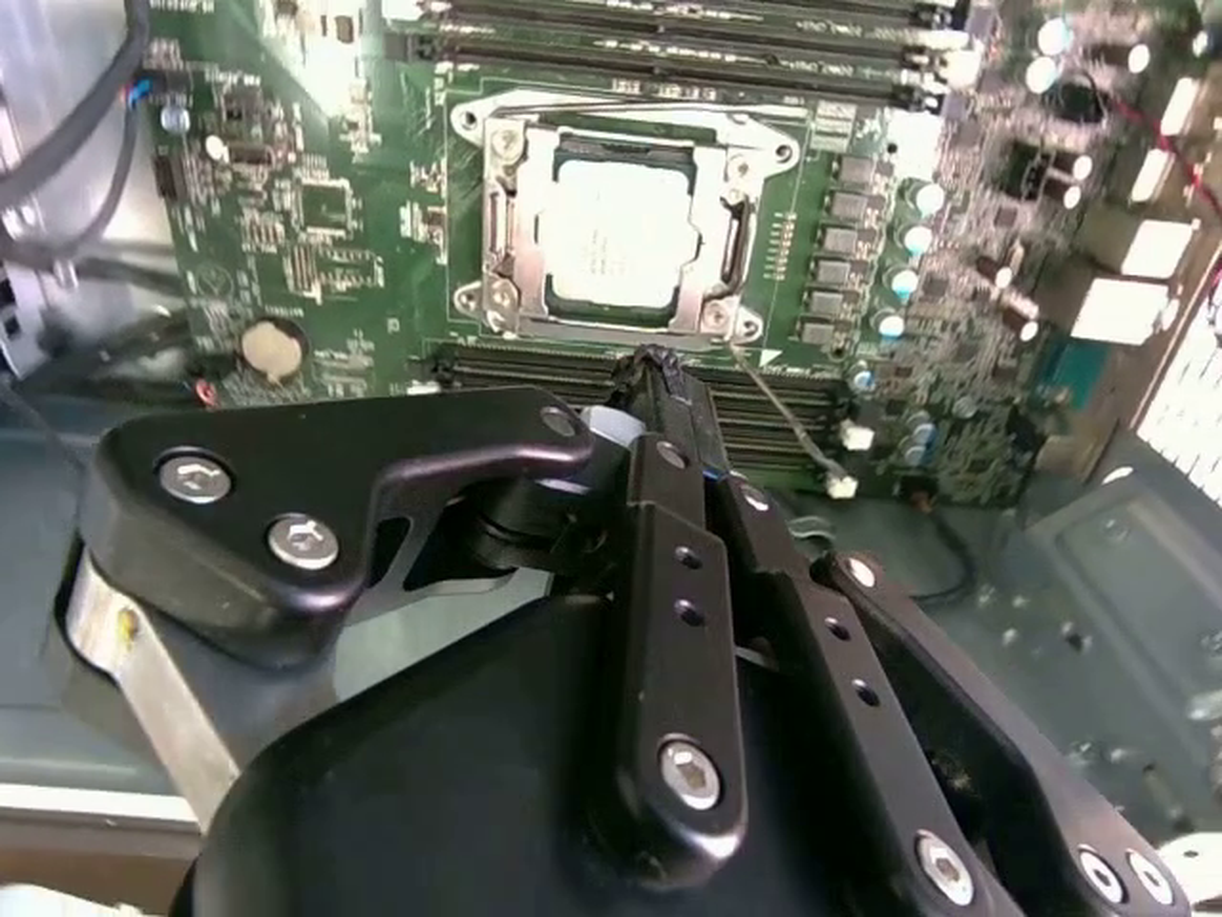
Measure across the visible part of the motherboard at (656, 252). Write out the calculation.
Actual size ≈ 30.9 cm
Endpoints: (176, 252), (1182, 252)
Size in the image = 1182 - 176 = 1006 px
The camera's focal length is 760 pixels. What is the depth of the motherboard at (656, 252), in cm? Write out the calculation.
Distance from the camera = focal length * actual size / size in the image = 760 * 30.9 / 1006 = 23.3 cm
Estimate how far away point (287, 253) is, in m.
0.248
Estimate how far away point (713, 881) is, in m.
0.063
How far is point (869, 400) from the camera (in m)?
0.253
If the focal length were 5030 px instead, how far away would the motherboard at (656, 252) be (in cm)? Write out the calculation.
Distance from the camera = focal length * actual size / size in the image = 5030 * 30.9 / 1006 = 154.5 cm
